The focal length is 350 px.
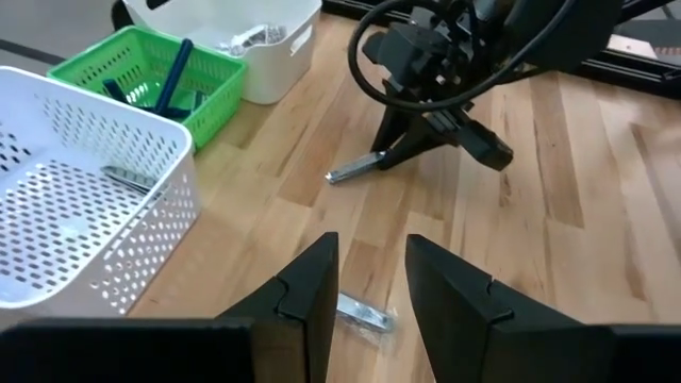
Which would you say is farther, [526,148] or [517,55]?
[526,148]

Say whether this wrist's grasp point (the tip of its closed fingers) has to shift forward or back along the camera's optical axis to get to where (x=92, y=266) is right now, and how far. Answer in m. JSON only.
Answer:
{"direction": "forward", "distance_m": 0.081}

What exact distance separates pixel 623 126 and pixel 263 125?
47.5cm

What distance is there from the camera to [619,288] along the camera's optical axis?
30.7 centimetres

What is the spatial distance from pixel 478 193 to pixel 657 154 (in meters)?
0.269

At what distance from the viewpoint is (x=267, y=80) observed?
379 millimetres

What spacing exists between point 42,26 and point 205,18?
2.255 metres

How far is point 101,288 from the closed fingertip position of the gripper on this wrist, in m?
0.189

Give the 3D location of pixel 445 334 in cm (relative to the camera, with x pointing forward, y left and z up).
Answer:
(7.7, -2.3, -3.1)

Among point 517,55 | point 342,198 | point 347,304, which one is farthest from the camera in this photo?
point 342,198

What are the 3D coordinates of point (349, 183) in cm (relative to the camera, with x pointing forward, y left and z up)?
(34.8, -0.7, 1.1)

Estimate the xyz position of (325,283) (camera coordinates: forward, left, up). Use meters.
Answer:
(0.074, 0.004, -0.019)

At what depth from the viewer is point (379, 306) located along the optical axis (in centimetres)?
27.5

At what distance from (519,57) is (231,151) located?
0.890ft

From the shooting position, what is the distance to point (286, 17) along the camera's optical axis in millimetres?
446

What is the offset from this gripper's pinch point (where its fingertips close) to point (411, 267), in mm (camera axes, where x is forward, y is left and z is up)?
(-10, -10, -2)

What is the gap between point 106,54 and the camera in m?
0.358

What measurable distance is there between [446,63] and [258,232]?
0.210 m

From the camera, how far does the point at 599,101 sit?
0.492m

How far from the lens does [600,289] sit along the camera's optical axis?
0.304m

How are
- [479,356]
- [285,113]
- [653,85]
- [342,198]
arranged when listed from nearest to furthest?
[479,356] → [342,198] → [285,113] → [653,85]

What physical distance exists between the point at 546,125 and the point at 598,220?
14.8 cm

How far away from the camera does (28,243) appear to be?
27.1 centimetres

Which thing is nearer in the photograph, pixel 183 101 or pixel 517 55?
pixel 517 55

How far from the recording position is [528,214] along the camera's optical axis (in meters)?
0.349

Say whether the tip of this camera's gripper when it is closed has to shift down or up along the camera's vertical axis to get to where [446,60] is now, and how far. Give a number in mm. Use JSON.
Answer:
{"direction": "up", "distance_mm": 125}

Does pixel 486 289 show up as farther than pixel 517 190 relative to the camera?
No
